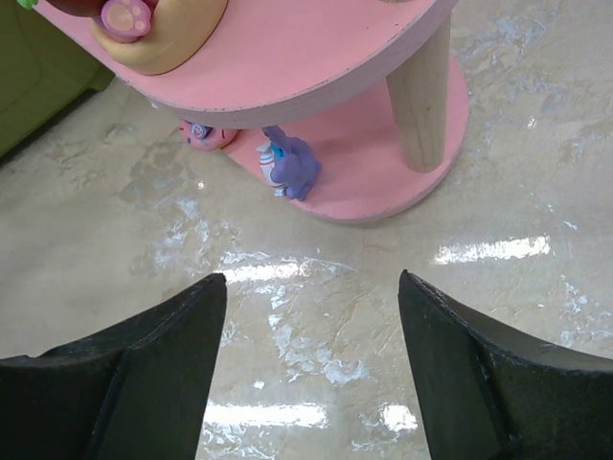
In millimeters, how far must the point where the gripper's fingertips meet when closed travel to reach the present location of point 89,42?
147

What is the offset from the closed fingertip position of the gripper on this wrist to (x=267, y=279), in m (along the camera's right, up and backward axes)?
(-0.039, -0.020, -0.180)

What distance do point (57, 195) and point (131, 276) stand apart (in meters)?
0.153

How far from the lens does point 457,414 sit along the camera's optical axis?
8.8 centimetres

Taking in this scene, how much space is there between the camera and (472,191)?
0.961 feet

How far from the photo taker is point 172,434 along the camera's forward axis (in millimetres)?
94

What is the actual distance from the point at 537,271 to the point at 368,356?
13.9 cm

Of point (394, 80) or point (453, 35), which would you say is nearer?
point (394, 80)

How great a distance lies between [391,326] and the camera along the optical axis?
11.45 inches

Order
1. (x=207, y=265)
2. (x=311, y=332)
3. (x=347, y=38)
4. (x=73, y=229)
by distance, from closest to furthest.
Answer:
1. (x=347, y=38)
2. (x=311, y=332)
3. (x=207, y=265)
4. (x=73, y=229)

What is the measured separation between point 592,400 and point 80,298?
1.451ft

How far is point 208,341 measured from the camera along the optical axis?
0.124 metres

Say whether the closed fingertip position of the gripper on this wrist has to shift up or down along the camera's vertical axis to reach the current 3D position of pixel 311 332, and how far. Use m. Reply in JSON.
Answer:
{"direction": "down", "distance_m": 0.061}

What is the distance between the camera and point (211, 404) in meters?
0.322

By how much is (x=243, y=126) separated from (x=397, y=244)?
18.7cm

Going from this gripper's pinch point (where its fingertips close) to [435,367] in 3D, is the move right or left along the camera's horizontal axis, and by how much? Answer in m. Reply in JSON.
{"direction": "right", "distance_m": 0.035}

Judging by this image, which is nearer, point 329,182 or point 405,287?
point 405,287

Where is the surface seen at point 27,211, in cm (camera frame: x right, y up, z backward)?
(-34.0, 2.9, -44.1)

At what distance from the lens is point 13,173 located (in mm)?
462

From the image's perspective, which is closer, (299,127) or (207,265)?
(299,127)

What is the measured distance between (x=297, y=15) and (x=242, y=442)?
0.307 meters

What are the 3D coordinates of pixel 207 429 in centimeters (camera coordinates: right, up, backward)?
(-9.1, -16.5, -31.8)

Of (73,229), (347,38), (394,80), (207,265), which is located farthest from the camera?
(73,229)

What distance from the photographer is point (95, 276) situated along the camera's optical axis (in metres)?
0.389

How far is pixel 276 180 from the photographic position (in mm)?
228

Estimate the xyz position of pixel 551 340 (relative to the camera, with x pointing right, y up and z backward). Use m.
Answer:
(0.163, -0.072, -0.257)

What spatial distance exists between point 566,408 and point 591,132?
0.298 metres
